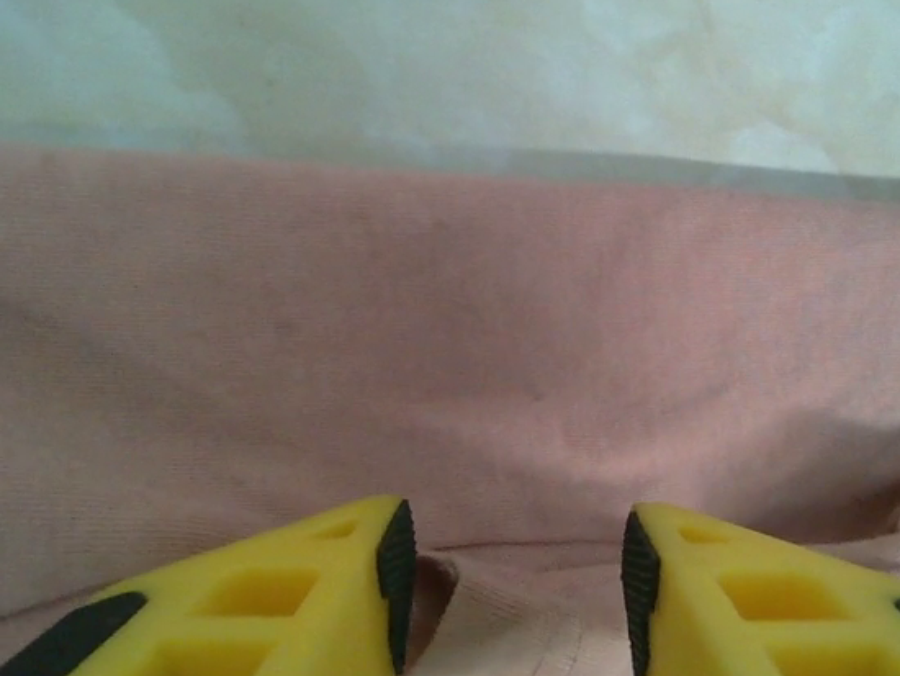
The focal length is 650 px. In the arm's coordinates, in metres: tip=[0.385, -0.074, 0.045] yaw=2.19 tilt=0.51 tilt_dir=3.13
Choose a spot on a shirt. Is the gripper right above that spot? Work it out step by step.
Shirt: at (540, 341)
Where the gripper would land: (468, 469)
Gap right in the image: about 0.015 m
Gap up in the image: about 0.024 m
Image right, in the arm's axes = (cos(yaw), sin(yaw)) = (cos(2.19), sin(2.19)) = (-0.580, 0.814)
Image up, in the arm's axes = (-sin(yaw), cos(yaw)) = (-0.814, -0.580)
Move = gap right * image right + gap up * image up = 0.015 * (-0.580, 0.814) + 0.024 * (-0.814, -0.580) = (-0.028, -0.002) m
Target = tip + move = (0.385, -0.074) + (-0.028, -0.002) = (0.357, -0.076) m
Length of the move = sqrt((-0.028)^2 + (-0.002)^2) = 0.028 m
Lined up (within 0.02 m)? 0.028 >= 0.02, so no
